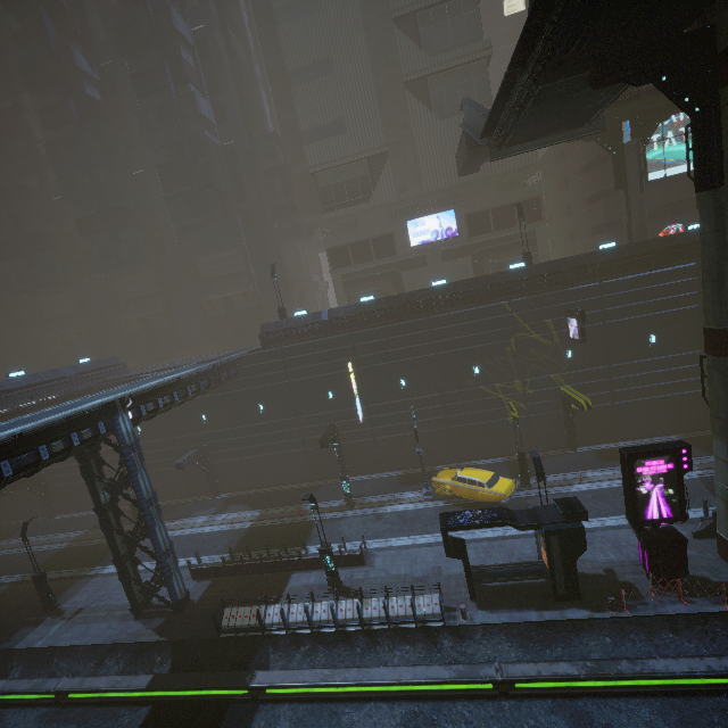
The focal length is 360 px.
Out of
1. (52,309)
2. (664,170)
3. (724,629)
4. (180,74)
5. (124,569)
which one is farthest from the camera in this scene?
(52,309)

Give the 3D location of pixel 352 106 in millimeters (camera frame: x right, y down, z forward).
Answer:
(-1287, -27760, 39219)

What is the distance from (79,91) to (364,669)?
59.0 meters

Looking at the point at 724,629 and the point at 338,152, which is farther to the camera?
the point at 338,152

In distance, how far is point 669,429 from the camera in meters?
26.7

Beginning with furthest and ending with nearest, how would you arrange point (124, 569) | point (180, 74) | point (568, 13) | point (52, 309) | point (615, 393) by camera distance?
point (52, 309), point (180, 74), point (615, 393), point (124, 569), point (568, 13)

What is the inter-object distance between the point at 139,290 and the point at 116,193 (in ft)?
36.7

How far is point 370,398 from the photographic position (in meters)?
29.5

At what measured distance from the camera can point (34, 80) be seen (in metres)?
39.9

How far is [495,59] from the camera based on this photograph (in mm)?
70562

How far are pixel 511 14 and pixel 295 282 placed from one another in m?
69.6

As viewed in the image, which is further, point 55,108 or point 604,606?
point 55,108

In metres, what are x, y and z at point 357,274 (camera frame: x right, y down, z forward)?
(-0.73, -10.43, 42.53)

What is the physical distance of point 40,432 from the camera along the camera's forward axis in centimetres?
1405

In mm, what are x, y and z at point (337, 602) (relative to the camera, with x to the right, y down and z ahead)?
(-1244, 11089, 16938)

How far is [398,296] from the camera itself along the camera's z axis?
1129 inches

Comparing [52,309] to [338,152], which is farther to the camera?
[52,309]

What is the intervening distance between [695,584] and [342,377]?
2229 centimetres

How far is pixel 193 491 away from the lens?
1324 inches

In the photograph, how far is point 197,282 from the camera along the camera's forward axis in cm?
4488

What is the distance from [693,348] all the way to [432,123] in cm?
3176

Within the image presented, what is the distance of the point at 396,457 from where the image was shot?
1186 inches

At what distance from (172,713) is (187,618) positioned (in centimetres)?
410
